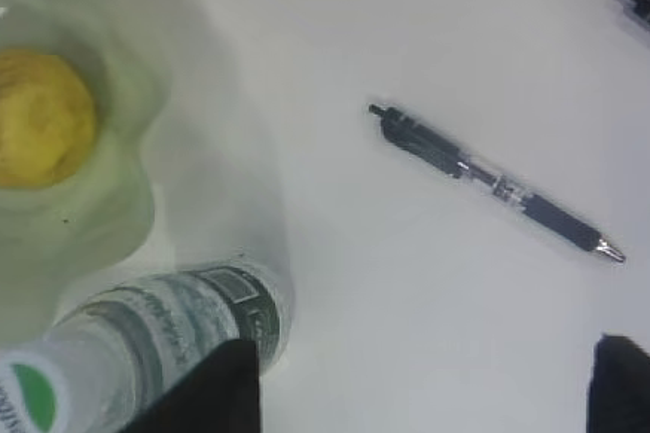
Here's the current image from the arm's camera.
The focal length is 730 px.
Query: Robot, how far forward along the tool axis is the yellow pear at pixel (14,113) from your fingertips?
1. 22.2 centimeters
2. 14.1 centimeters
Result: 1. 22.2 centimeters
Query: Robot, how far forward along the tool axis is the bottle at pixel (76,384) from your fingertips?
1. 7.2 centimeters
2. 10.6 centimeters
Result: 1. 7.2 centimeters
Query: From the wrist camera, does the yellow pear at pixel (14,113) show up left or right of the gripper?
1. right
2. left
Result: 2. left
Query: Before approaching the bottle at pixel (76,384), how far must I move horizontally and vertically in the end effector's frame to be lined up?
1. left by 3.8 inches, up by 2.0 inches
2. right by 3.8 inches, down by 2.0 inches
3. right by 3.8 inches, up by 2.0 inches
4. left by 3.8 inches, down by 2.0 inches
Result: 4. left by 3.8 inches, down by 2.0 inches
